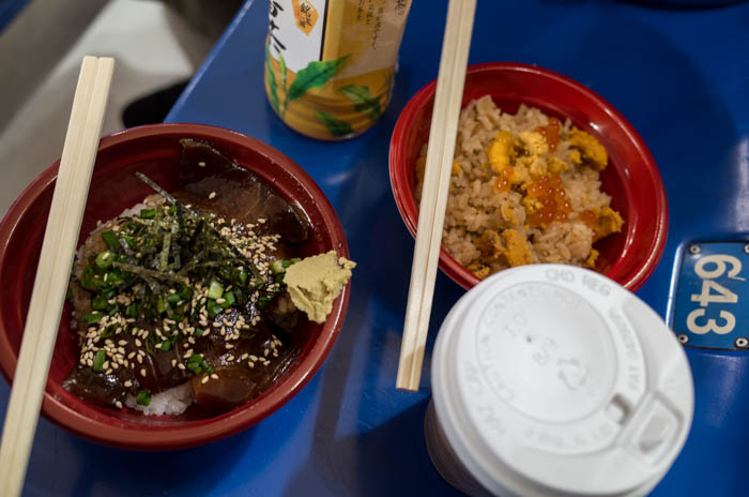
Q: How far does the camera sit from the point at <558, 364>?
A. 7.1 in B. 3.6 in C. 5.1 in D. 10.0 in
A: D
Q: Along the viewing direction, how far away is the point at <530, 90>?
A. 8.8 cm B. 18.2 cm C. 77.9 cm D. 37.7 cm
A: D
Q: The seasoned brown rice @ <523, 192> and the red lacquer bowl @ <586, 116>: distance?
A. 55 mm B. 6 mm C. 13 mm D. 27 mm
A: A
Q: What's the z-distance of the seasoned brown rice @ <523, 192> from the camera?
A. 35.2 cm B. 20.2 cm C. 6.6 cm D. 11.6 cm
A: A
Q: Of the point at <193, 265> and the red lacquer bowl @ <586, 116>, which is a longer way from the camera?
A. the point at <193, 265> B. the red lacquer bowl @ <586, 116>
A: B
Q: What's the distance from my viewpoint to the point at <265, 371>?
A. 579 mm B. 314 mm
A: B
